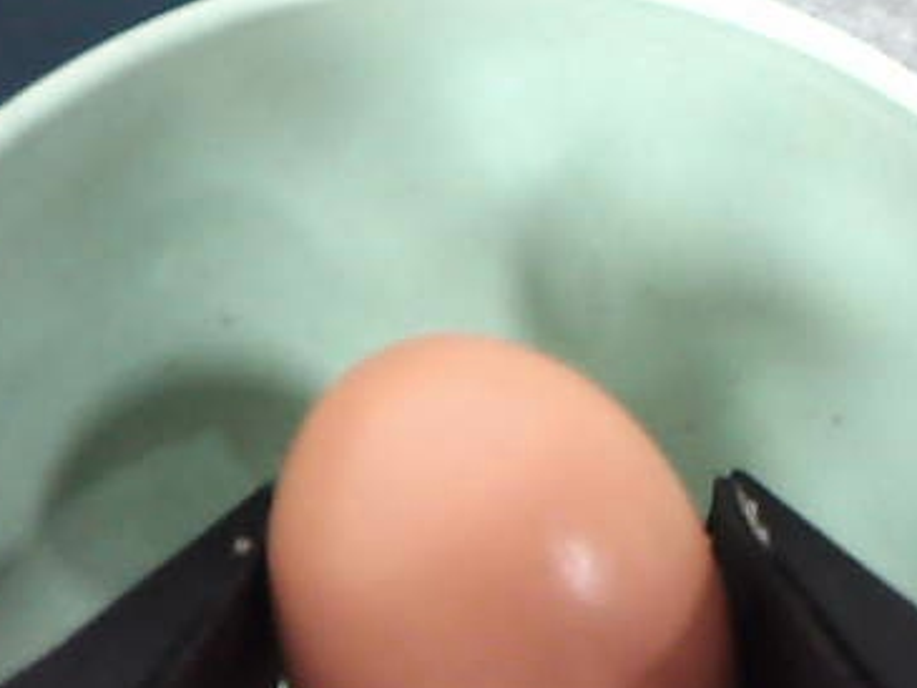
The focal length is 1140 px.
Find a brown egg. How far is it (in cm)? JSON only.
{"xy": [498, 596], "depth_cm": 10.0}
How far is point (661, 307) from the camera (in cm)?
14.5
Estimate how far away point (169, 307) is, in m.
0.134
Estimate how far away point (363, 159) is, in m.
0.130
